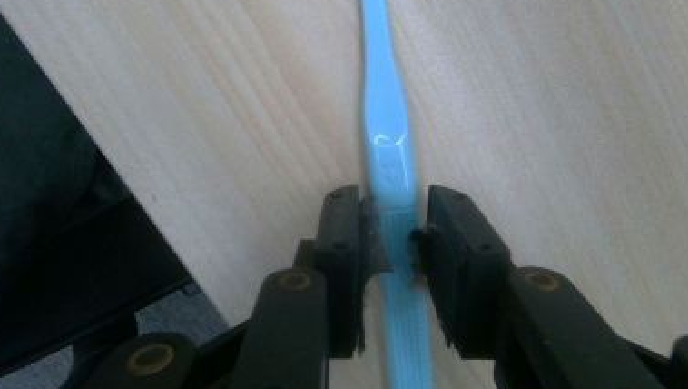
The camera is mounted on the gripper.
shallower of the spot at pixel (124, 297) and the spot at pixel (409, 300)	the spot at pixel (409, 300)
lens-to-spot at pixel (211, 177) distance	0.11m
the spot at pixel (117, 226) distance from viewpoint	0.22m
distance camera to the spot at pixel (240, 88)	0.11m
depth of the spot at pixel (483, 144)	0.12m
